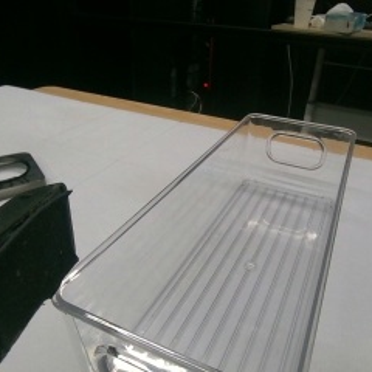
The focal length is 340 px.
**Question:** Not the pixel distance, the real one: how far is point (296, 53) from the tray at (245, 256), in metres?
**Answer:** 1.615

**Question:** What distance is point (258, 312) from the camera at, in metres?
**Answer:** 0.212

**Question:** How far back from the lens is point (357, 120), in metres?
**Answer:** 1.598

